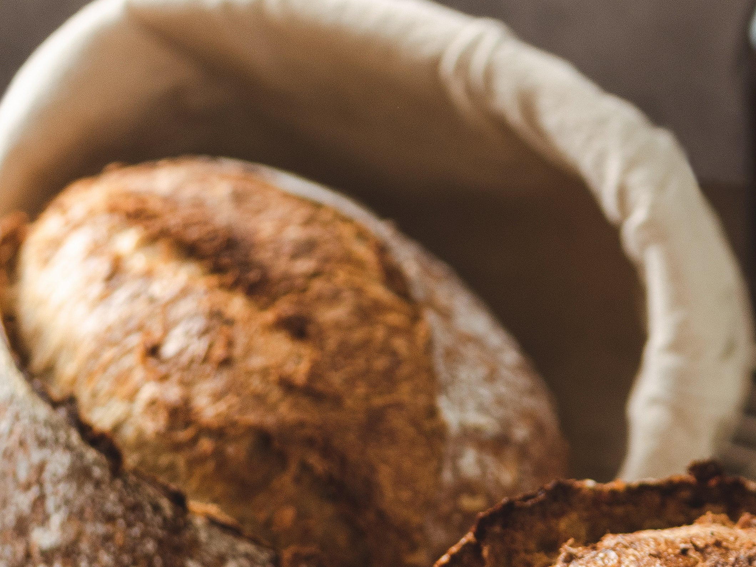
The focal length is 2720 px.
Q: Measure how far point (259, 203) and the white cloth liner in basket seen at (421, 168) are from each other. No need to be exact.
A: 9 cm
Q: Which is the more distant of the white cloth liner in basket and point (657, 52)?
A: point (657, 52)
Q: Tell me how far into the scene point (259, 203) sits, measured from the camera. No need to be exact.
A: 75 cm
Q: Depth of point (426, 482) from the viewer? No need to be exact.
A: 71 cm
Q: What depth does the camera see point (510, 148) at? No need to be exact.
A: 80 cm
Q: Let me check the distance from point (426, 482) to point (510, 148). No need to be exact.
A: 13 cm
